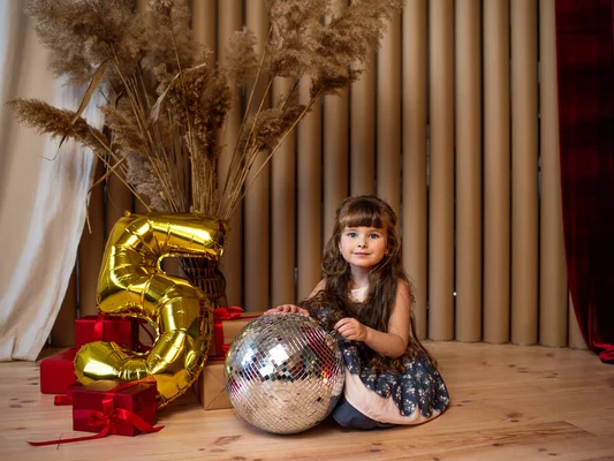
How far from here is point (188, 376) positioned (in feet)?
5.07

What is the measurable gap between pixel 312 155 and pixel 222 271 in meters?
0.56

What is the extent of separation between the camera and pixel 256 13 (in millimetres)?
2298

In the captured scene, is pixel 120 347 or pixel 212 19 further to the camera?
pixel 212 19

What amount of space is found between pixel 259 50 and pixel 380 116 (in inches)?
20.7

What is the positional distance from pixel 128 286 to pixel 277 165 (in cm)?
88

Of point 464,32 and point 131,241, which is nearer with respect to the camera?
point 131,241

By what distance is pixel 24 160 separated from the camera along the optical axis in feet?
6.91

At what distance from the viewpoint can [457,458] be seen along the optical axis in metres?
1.27

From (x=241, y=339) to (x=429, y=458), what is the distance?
0.48 m

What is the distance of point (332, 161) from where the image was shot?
2.35 m

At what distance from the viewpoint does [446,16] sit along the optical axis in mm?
2347

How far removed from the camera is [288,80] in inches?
90.9

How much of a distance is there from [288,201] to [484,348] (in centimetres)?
93

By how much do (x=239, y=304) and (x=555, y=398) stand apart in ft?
3.85

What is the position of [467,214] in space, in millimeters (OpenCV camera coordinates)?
(620, -60, 2358)

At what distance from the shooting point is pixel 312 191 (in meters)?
2.34

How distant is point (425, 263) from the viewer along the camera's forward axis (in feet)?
7.86

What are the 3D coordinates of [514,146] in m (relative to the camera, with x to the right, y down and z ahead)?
(0.80, -0.32, 2.36)

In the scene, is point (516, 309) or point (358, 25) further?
point (516, 309)

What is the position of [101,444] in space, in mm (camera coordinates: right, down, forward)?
(-452, 471, 1345)
